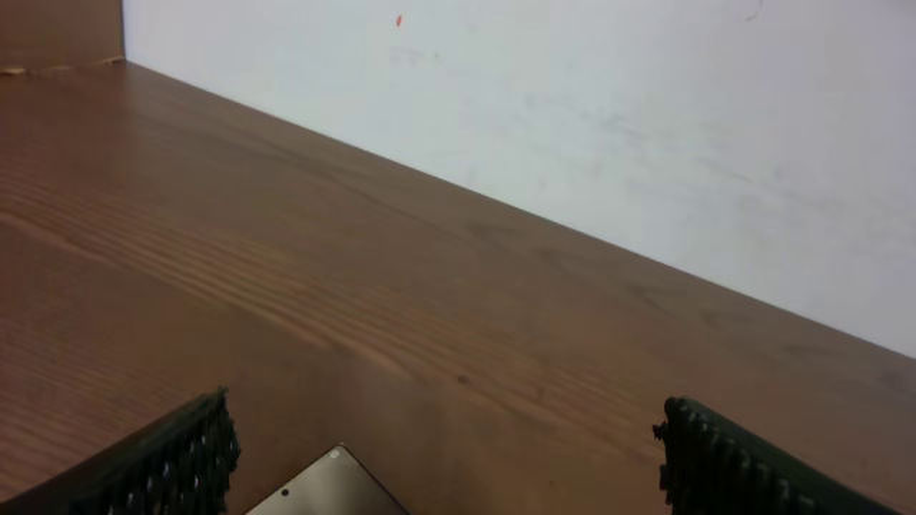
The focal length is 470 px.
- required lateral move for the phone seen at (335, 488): Left
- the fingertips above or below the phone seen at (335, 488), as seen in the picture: Above
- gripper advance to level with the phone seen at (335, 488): 9.3 centimeters
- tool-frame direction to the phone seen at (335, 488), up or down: Down
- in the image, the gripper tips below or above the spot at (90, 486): Above
